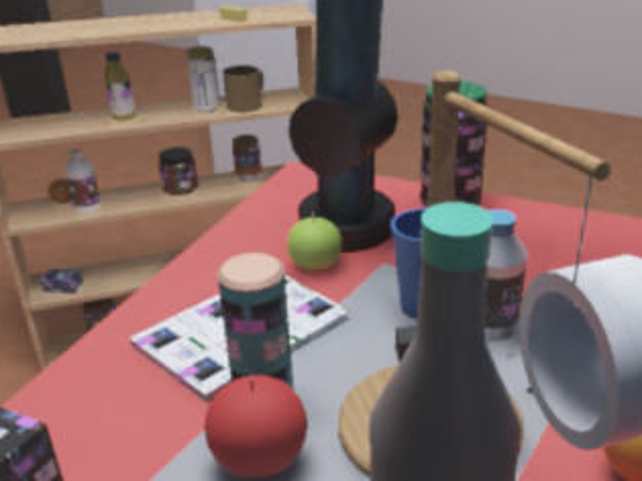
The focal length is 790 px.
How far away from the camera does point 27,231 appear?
6.117 feet

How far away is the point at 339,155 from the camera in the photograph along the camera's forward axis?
85.3cm

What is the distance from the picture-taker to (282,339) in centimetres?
64.0

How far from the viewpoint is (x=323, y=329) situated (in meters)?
0.768

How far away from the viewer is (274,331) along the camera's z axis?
0.629 metres

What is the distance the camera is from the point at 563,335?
0.448 m

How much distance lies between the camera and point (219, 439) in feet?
1.892

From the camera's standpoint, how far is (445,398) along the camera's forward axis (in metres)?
0.348

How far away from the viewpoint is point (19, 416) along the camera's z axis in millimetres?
570
